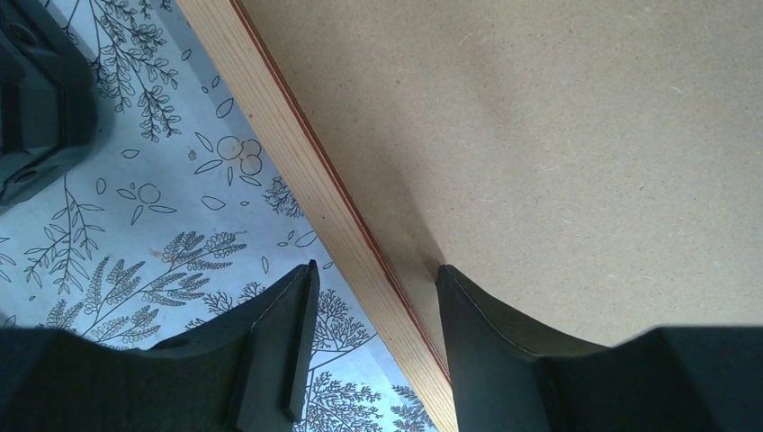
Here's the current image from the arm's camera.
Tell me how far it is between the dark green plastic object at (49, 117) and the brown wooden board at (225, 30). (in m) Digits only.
0.054
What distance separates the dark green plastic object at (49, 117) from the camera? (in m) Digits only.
0.104
